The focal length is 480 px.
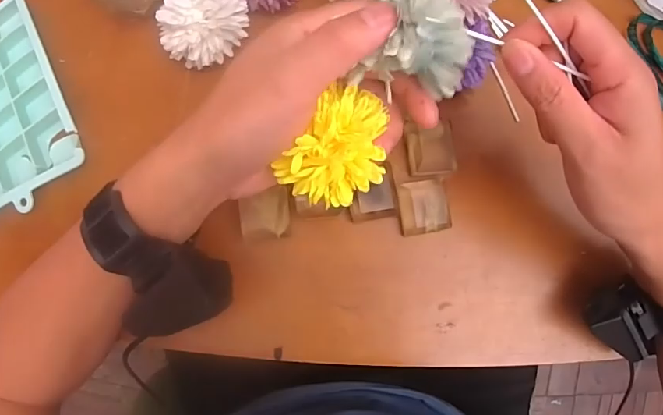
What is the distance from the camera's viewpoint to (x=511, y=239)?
1.047 ft

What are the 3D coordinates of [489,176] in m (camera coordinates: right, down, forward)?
(0.111, -0.022, 0.324)

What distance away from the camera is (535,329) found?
313 millimetres

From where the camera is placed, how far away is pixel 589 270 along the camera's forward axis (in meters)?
0.31

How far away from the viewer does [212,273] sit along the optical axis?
24.3 centimetres

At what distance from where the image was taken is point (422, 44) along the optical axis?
0.655ft

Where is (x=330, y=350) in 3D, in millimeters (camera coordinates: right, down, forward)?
(1, 96, 314)

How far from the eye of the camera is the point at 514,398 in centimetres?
52.1

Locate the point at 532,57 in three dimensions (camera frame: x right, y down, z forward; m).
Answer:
(0.090, -0.065, 0.192)

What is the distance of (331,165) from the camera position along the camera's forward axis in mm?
227

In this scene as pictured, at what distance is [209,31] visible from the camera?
0.30 metres

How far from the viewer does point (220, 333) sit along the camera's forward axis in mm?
313
